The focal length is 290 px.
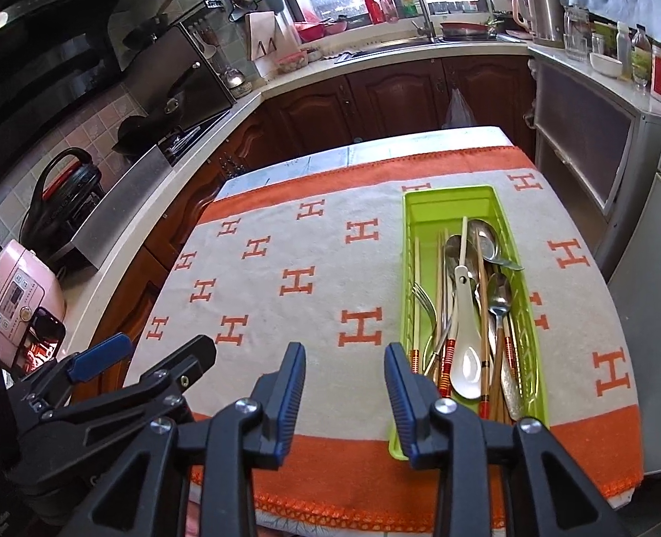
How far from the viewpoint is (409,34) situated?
1.086 m

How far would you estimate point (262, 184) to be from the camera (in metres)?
0.617

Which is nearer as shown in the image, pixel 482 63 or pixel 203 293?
pixel 203 293

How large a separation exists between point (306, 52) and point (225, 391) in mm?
1459

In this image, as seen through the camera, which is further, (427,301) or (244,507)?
(427,301)

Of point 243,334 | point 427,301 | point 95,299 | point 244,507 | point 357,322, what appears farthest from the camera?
point 95,299

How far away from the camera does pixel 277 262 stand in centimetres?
41.8

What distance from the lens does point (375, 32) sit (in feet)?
3.707

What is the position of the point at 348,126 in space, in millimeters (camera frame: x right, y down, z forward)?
(68, -577, 1083)

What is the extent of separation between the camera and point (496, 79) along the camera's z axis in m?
0.792

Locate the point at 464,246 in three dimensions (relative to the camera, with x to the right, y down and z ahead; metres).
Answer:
(0.144, -0.024, 0.289)

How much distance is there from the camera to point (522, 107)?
0.837m

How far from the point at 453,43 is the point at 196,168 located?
102.9 cm

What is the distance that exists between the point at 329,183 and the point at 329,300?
0.255 metres

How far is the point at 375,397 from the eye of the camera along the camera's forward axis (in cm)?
24.8

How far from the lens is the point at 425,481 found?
0.182 metres

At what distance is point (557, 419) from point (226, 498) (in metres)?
0.261

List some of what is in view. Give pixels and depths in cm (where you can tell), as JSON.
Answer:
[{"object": "grey cabinet", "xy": [581, 128]}, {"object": "pink cooker", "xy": [25, 294]}, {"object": "white ceramic spoon", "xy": [466, 352], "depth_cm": 23.3}, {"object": "green utensil tray", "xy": [496, 209], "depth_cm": 30.0}, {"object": "fork", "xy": [426, 301], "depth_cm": 28.5}]
